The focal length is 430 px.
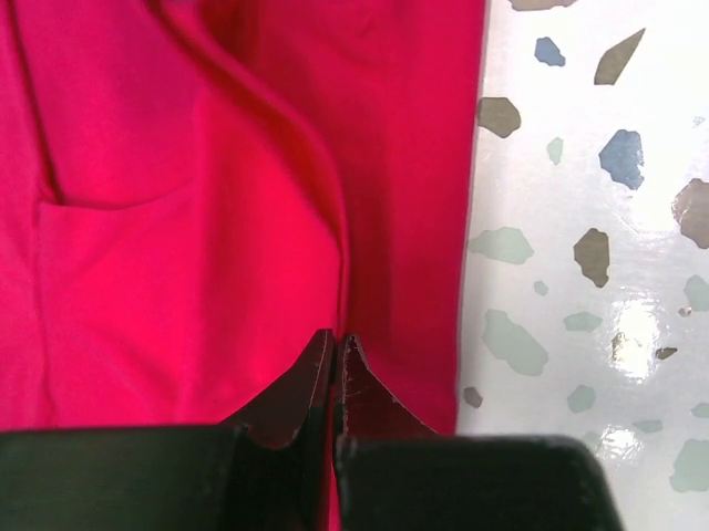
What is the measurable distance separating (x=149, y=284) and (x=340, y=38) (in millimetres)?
139

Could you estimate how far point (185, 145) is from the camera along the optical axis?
0.623 ft

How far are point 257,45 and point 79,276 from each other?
0.148m

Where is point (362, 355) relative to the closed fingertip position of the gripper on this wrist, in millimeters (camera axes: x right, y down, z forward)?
(8, -1, -32)

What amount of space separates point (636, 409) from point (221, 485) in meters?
0.153

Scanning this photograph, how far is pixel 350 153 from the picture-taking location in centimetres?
16.1

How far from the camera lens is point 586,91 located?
0.136 meters

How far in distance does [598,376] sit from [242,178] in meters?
0.151

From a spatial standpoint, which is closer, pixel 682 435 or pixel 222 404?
pixel 682 435

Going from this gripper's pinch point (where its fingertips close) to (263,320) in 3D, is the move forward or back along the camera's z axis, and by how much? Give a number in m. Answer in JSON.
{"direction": "forward", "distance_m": 0.029}

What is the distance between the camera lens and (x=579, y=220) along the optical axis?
14.2cm

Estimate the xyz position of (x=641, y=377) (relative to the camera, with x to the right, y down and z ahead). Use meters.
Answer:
(0.093, 0.036, 0.141)

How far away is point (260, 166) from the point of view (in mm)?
171

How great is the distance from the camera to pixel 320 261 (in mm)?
167

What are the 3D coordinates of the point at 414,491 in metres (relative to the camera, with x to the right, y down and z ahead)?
(0.004, 0.016, 0.031)

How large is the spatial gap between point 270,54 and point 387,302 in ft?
0.347

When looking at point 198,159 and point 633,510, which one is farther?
point 198,159

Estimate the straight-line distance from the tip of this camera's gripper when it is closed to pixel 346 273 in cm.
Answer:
2.6

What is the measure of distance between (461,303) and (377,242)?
38 millimetres

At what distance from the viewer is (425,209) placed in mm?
155

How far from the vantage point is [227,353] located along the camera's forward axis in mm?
182

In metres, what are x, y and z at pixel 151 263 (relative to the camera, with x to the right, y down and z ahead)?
(-0.099, -0.002, 0.202)

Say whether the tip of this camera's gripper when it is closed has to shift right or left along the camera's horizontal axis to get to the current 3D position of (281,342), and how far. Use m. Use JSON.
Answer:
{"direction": "left", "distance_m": 0.024}

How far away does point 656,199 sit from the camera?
0.133m

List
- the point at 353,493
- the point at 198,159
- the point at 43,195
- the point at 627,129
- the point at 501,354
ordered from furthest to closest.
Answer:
the point at 43,195 → the point at 198,159 → the point at 501,354 → the point at 627,129 → the point at 353,493

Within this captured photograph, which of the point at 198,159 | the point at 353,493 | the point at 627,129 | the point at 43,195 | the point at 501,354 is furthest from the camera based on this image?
the point at 43,195
